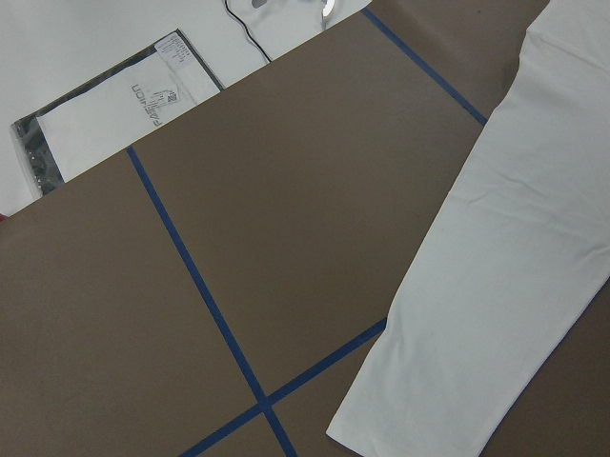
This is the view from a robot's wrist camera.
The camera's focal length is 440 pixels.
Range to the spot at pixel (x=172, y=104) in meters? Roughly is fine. 0.78m.
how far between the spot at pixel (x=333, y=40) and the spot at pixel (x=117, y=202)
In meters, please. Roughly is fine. It's about 0.38m.
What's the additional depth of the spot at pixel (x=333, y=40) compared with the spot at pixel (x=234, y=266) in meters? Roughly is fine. Something like 0.12m.
